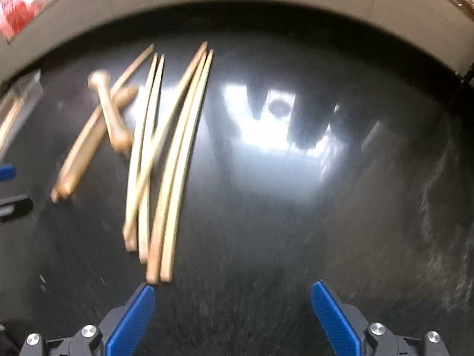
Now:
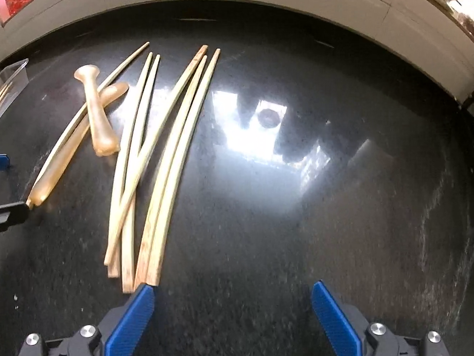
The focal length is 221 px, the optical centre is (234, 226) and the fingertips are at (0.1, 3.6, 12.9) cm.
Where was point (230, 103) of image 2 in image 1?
[240, 96]
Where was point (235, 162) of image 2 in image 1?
[249, 151]
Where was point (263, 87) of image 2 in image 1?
[270, 78]
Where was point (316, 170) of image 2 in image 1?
[328, 155]
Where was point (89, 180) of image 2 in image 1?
[108, 172]
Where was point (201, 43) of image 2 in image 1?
[202, 42]
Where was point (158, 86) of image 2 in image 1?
[165, 84]
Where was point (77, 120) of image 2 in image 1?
[94, 120]
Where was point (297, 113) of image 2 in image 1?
[306, 101]
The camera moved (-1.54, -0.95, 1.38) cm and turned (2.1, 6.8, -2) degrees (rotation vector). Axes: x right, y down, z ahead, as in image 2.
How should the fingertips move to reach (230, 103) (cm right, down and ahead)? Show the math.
Match in image 1: (240, 96)
Lens distortion: too large to triangulate
Estimated depth ≈ 16.1 cm
Right of the camera ≈ -0.4 cm
Down from the camera ≈ -10.0 cm
From the fingertips = (right, down, depth) − fingertips = (-0.4, -10.0, 16.1) − (0.1, 3.6, 12.9) = (-0.5, -13.6, 3.2) cm
Between the fingers? no
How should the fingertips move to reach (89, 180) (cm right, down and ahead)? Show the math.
Match in image 1: (108, 172)
Lens distortion: too large to triangulate
Estimated depth ≈ 13.5 cm
Right of the camera ≈ -10.7 cm
Down from the camera ≈ -3.4 cm
From the fingertips = (right, down, depth) − fingertips = (-10.7, -3.4, 13.5) − (0.1, 3.6, 12.9) = (-10.8, -7.0, 0.6) cm
Between the fingers? no
